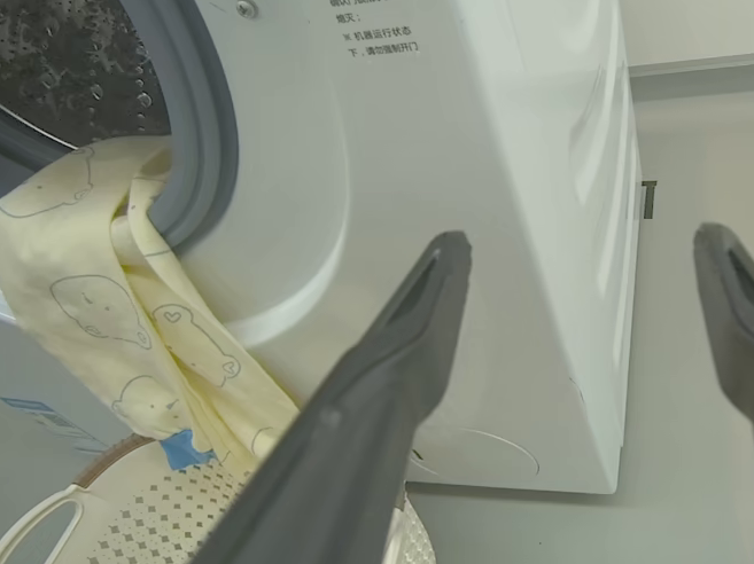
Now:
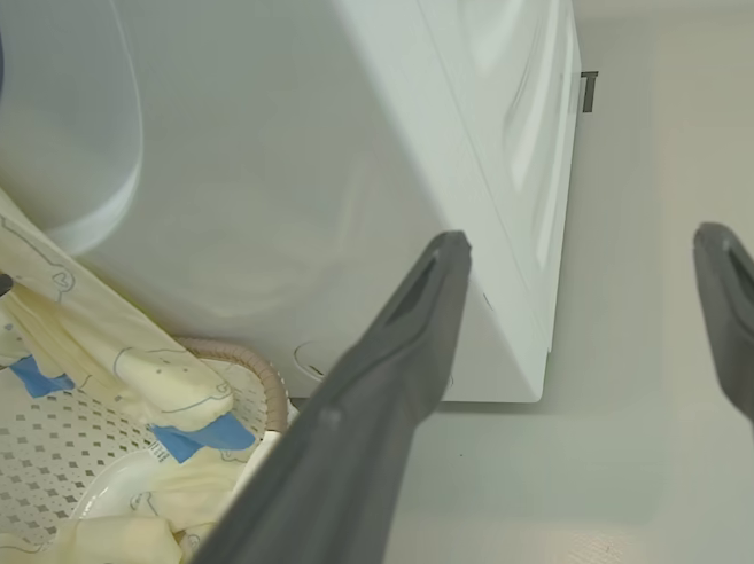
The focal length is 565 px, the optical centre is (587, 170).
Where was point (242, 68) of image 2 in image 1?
[430, 213]
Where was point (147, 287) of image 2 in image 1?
[296, 373]
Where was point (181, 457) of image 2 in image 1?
hidden
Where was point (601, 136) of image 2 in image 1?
[662, 241]
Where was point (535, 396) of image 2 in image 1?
[611, 488]
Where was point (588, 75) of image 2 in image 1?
[648, 184]
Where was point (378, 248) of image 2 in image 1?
[499, 347]
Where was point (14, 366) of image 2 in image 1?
[164, 440]
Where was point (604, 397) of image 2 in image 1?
[673, 492]
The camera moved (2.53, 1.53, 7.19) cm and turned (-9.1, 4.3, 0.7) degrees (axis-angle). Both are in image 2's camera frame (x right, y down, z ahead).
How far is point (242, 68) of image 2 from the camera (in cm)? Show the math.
In image 1: (430, 213)
Lens distortion: small
Without the rotation = (430, 213) rotated by (9.1, -4.3, -0.7) degrees = (383, 125)
Parallax in x = 383 - 242 = 141 px
Pixels from centre = 383 - 587 = -204 px
Depth = (focal length * move right - pixels from centre * move ahead) / parallax = (565 * 2.53 - (-204) * 7.19) / 141 = (1429.45 - (-1466.76)) / 141 = 2896.21 / 141 = 20.5 cm
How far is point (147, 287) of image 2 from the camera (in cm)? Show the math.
In image 1: (296, 373)
Lens distortion: too large to triangulate
Estimated depth ~ 32.3 cm
